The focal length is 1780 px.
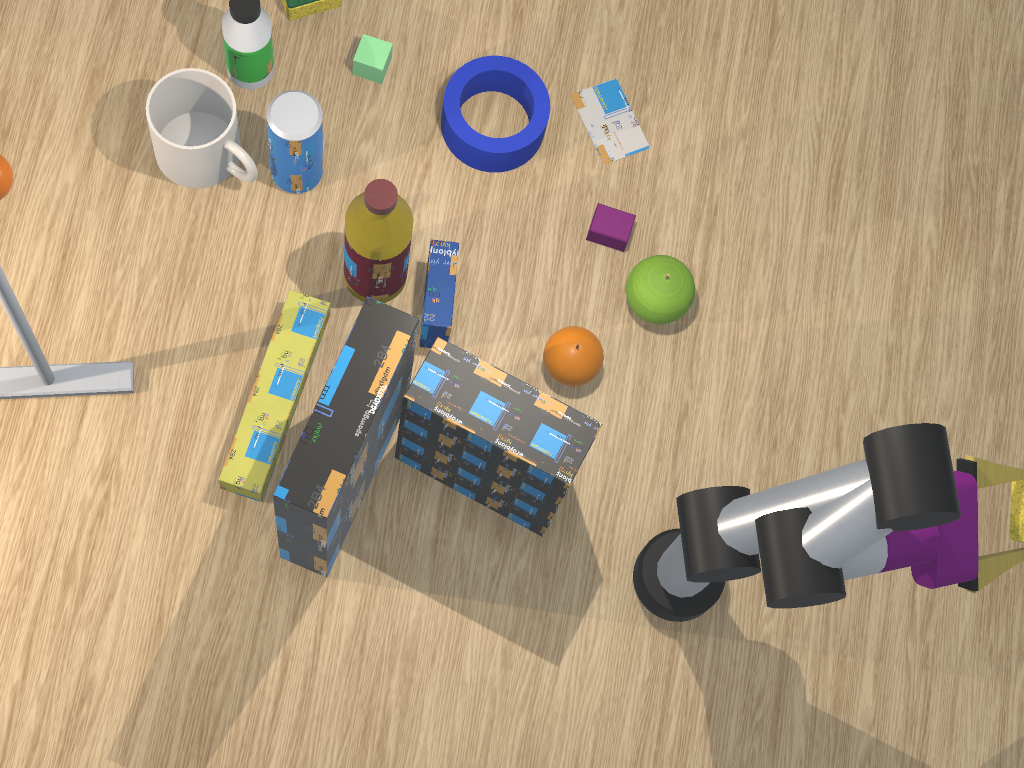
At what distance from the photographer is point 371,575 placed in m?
1.694

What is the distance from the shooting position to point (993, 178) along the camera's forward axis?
1886 millimetres

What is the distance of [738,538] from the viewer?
1.490m

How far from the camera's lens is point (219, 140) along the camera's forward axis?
5.610 ft

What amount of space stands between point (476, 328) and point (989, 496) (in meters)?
0.541

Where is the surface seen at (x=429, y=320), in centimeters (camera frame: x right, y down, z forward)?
(-7.9, -6.1, 170.3)

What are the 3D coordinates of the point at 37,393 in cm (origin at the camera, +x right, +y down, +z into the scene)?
(-45.5, 0.9, 170.3)

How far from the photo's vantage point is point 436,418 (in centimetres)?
154.3

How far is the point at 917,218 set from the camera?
1.863 m

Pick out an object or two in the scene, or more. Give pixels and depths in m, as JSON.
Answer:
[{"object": "block", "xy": [610, 227], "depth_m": 1.794}]

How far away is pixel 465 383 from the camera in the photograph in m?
1.544

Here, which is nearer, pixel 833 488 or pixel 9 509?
pixel 833 488

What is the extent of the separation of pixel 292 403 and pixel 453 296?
185mm

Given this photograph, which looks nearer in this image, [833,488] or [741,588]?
[833,488]

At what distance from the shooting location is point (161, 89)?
5.688 feet

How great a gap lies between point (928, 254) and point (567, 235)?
0.379 metres

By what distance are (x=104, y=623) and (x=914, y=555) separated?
74.1cm

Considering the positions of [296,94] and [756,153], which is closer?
[296,94]
